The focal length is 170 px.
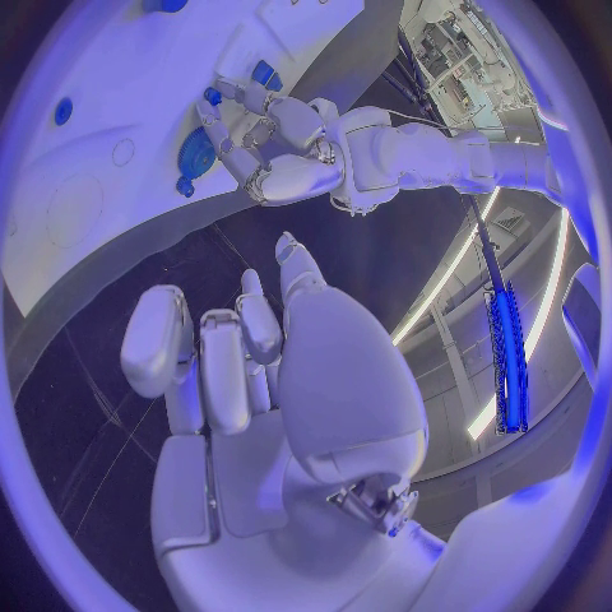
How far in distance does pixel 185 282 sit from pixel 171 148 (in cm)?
65.4

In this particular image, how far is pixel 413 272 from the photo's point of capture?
37.42 inches

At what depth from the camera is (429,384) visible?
209.4 centimetres

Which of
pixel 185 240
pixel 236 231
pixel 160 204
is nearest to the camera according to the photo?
pixel 160 204

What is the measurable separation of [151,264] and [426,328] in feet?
10.918

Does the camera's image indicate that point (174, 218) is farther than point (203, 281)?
No

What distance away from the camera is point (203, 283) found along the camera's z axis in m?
0.743

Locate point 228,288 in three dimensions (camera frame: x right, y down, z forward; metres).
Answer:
(-0.372, -0.068, 0.853)

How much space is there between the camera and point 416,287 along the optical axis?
1.006 meters

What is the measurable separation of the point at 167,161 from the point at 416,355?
319.2 centimetres

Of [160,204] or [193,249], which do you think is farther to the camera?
[193,249]

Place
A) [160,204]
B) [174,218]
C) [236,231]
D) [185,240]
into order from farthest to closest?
[236,231], [185,240], [174,218], [160,204]

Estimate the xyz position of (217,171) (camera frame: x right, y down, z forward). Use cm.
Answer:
(-14.0, -18.1, 23.8)

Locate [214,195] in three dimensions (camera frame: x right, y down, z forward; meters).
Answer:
(-0.165, -0.170, 0.284)

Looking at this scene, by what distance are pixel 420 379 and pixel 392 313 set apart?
74.30 inches

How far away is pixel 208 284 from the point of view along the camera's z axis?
0.764 meters

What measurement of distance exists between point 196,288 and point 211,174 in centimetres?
59.6

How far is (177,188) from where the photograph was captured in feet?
0.581

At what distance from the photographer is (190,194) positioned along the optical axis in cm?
19.0

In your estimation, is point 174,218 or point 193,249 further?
point 193,249

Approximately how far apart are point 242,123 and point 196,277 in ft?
2.197

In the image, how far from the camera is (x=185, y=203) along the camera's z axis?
222 millimetres

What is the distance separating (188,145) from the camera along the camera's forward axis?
14.1cm
